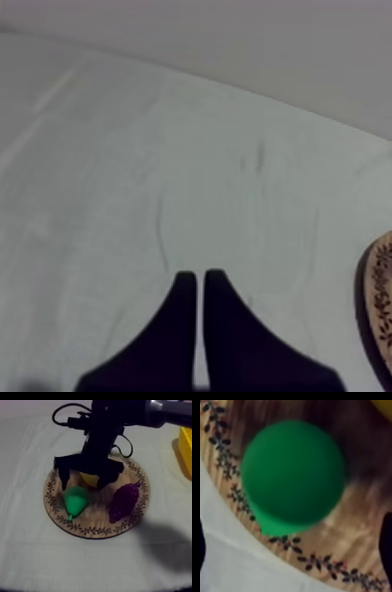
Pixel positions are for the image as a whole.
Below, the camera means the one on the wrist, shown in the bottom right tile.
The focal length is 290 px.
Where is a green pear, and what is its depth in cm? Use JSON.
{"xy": [293, 476], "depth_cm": 15.3}
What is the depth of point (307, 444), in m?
0.156
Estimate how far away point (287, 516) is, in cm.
15.8
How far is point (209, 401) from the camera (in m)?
0.205
